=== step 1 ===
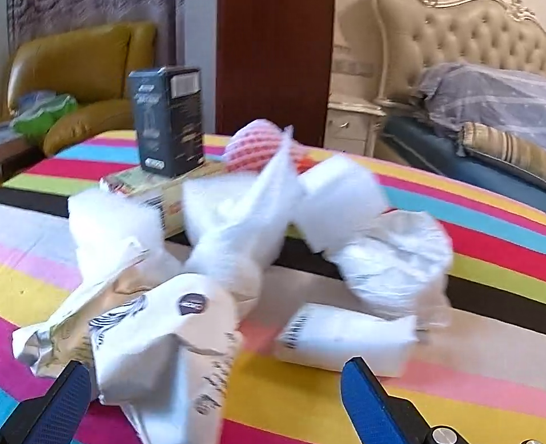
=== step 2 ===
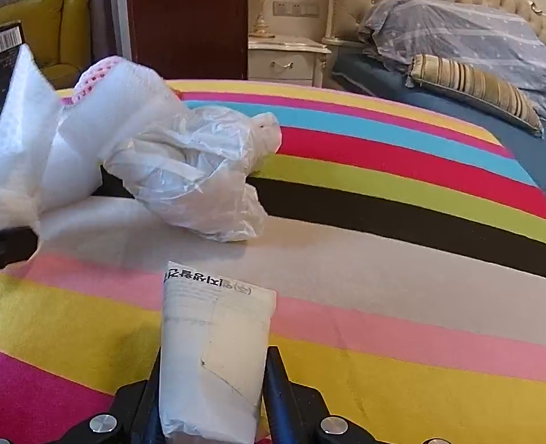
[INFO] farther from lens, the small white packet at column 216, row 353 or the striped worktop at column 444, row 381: the striped worktop
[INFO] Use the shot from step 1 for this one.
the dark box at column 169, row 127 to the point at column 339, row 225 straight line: 13.9 centimetres
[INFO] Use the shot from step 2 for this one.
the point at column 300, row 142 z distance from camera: 30.1 centimetres
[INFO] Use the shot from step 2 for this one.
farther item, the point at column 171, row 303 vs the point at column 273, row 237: the point at column 273, row 237
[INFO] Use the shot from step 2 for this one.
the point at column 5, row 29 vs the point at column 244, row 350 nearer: the point at column 244, row 350
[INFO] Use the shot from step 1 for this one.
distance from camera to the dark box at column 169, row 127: 24.1 centimetres
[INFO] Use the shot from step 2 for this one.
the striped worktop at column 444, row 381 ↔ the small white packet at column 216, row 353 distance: 10.0 centimetres
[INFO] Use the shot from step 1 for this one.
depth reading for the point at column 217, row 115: 80.9 centimetres
